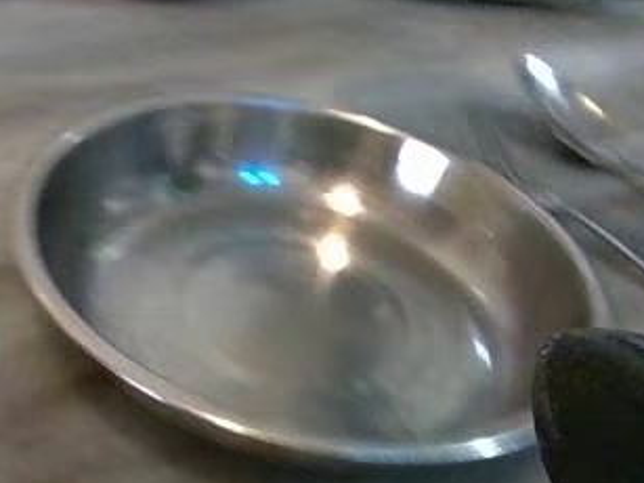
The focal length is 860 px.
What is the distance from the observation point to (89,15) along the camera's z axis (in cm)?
40.9

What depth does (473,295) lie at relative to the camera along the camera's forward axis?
0.892 feet

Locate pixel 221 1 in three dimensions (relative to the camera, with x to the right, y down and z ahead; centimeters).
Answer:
(-5.5, -12.9, 46.3)

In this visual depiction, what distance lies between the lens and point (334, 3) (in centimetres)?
49.7

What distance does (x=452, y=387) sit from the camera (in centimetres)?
23.9

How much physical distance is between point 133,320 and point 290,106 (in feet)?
0.330

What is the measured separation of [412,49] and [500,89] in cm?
5.2

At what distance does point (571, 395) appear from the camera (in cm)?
9.9

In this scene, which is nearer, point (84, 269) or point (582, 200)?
point (84, 269)

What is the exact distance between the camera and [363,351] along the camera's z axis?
0.805ft

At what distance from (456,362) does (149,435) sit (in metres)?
0.092

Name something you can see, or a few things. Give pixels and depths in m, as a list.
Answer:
- steel plate (305, 274): 0.267 m
- spoon (615, 162): 0.391 m

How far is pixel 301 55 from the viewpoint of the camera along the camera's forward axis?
0.427 m

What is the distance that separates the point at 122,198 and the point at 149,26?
7.62 inches

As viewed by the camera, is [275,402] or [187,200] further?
[187,200]

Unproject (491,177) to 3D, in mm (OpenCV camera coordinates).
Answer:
(54, -20, 289)

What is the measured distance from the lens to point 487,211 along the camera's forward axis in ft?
0.933

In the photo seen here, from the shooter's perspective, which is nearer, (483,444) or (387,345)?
(483,444)
